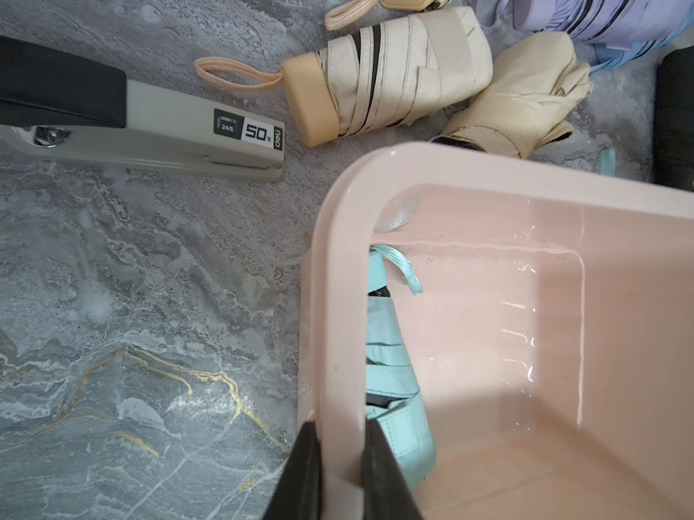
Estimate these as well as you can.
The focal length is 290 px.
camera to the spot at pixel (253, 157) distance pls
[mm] About 174 mm.
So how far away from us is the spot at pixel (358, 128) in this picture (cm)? About 20.9 cm.
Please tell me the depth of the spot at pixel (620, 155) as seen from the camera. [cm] About 34.9 cm.
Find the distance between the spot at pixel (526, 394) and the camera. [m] About 0.287 m.
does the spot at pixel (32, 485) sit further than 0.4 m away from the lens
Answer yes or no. No.
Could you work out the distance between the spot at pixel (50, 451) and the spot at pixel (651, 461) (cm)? About 40.9 cm.
